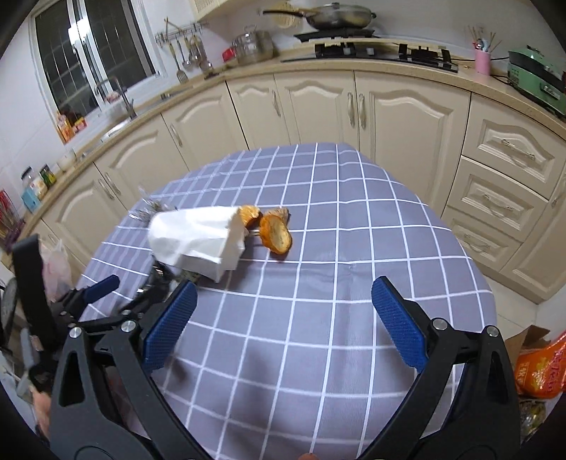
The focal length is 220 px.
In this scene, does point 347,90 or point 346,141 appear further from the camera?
point 346,141

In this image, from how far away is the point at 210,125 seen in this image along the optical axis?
45.36 inches

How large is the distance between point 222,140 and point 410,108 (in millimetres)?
1056

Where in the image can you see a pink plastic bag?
(53,265)

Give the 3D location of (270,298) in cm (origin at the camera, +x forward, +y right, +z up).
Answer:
(18.2, -1.2, -7.0)

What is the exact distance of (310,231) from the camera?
0.733 feet

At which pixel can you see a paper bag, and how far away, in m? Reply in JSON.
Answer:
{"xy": [198, 241], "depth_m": 0.180}

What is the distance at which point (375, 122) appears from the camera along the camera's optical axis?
27.60 inches

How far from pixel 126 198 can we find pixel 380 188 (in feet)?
3.873

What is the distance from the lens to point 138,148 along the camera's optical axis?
0.894 meters

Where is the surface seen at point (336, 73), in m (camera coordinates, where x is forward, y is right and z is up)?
(0.657, 0.191, 0.532)

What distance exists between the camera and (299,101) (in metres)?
0.875

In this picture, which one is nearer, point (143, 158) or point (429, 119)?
point (429, 119)

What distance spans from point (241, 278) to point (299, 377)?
109 mm

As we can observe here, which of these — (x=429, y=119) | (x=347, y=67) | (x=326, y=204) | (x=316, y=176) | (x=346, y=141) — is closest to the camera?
(x=326, y=204)

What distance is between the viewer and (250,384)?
0.428 feet

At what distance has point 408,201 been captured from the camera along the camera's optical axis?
0.720 ft

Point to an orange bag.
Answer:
(541, 368)

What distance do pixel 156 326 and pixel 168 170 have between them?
1.203 metres

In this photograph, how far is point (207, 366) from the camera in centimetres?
14.5
